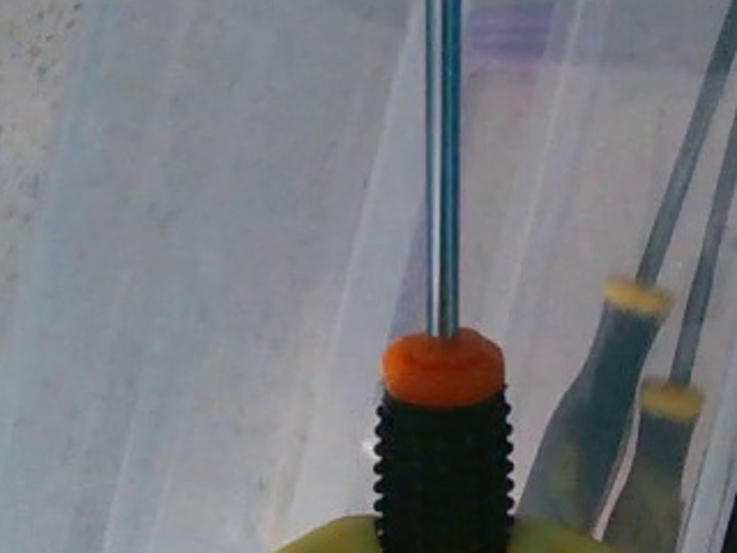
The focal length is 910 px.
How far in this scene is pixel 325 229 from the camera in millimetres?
287

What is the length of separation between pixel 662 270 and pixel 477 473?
3.91 inches

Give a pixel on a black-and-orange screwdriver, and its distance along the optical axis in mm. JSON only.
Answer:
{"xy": [447, 533], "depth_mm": 84}

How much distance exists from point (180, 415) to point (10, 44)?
0.501 ft

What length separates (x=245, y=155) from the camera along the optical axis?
29.9cm

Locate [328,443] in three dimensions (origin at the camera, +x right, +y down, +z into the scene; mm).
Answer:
(-12, 52, 285)

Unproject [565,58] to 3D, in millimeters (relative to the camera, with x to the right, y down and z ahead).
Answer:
(57, -63, 255)

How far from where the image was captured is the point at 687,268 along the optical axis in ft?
0.554

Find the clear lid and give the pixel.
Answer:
[226,157]

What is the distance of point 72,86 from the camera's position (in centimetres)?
32.7

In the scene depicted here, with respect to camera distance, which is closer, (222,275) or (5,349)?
(222,275)

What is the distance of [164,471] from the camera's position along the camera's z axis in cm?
30.9

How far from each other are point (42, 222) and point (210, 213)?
7.0cm

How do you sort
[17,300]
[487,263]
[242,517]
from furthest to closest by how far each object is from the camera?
[17,300] → [242,517] → [487,263]

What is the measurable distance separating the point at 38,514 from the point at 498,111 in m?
0.214

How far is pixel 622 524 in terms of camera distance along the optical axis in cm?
16.5

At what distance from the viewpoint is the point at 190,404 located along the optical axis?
30.6 centimetres

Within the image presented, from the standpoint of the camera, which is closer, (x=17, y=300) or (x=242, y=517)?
(x=242, y=517)

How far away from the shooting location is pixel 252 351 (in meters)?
0.297
